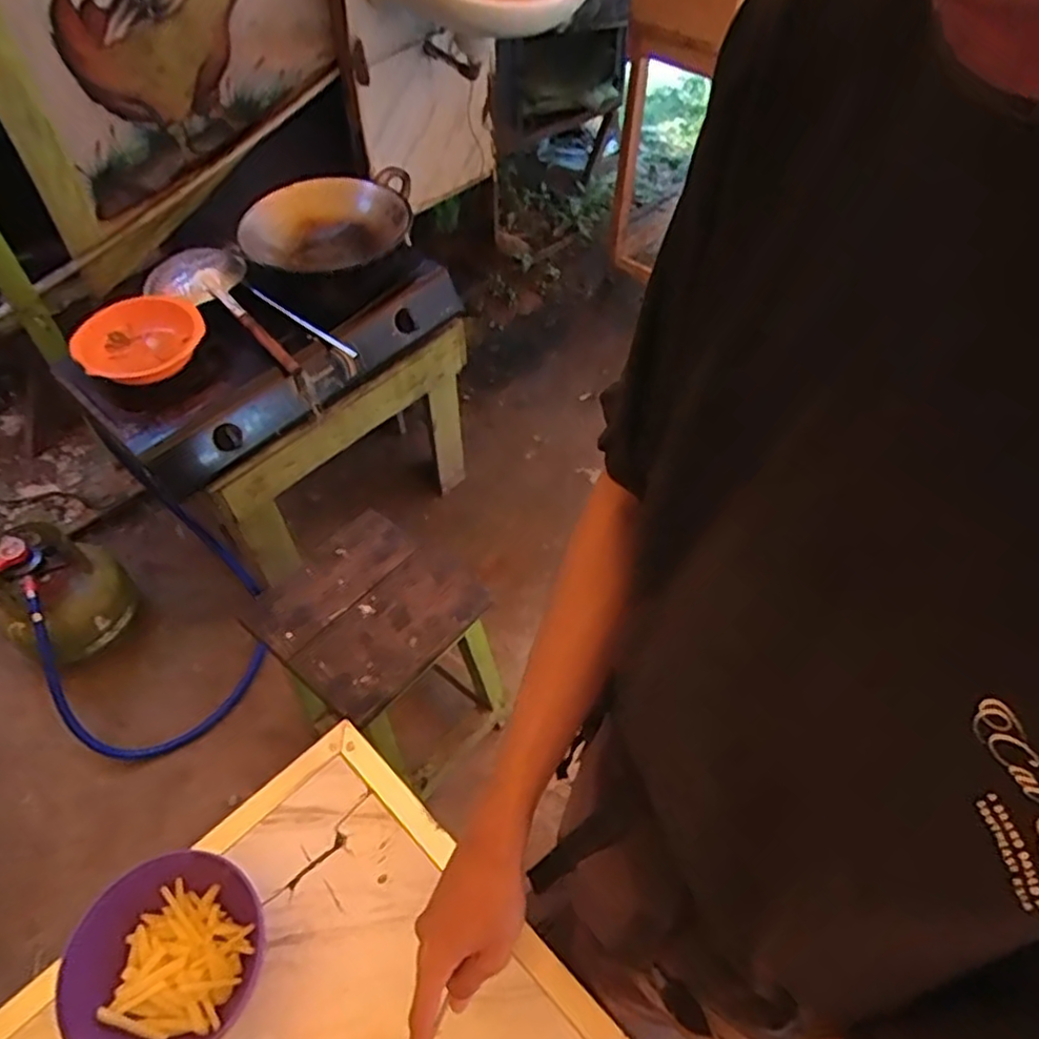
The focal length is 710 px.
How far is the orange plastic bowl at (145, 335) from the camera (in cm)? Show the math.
Endpoints: (68, 341), (202, 340)
True size ~ 23.6 cm
Size in the image = sqrt((202 - 68)**2 + (341 - 340)**2) = 134 px
Depth = focal length * true size / size in the image = 710 * 23.6 / 134 = 125.0 cm
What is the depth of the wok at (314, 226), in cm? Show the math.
Endpoints: (236, 238), (413, 213)
True size ~ 36.7 cm
Size in the image = sqrt((413 - 236)**2 + (238 - 213)**2) = 179 px
Depth = focal length * true size / size in the image = 710 * 36.7 / 179 = 145.6 cm
